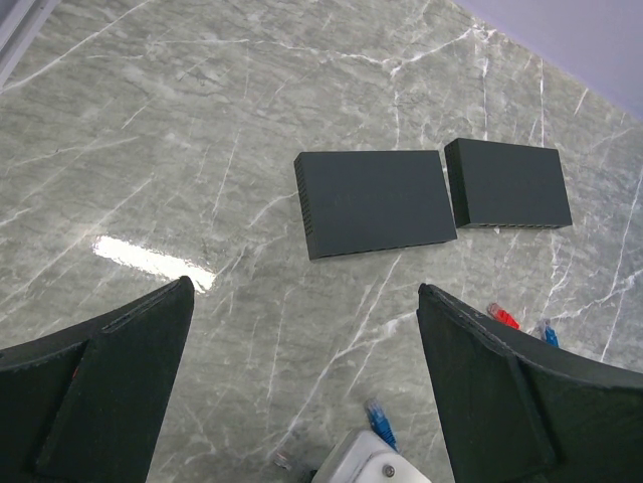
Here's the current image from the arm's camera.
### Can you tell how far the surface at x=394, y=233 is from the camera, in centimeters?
Roughly 38.8 cm

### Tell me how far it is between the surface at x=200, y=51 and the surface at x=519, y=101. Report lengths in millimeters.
Roughly 414 mm

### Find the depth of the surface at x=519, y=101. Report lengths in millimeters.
Roughly 527 mm

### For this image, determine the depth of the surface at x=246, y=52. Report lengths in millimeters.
Roughly 399 mm

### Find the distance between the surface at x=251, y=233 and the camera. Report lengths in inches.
Roughly 14.3 in

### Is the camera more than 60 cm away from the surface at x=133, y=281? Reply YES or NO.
NO

